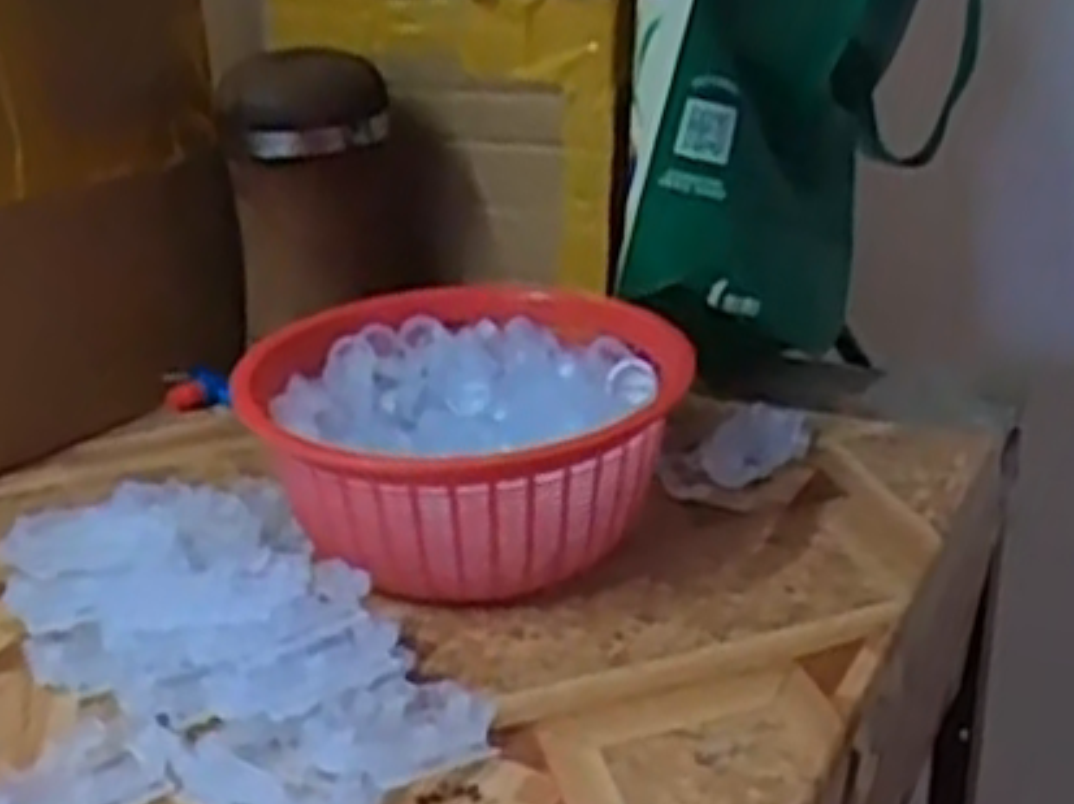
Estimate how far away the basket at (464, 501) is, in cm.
65.5
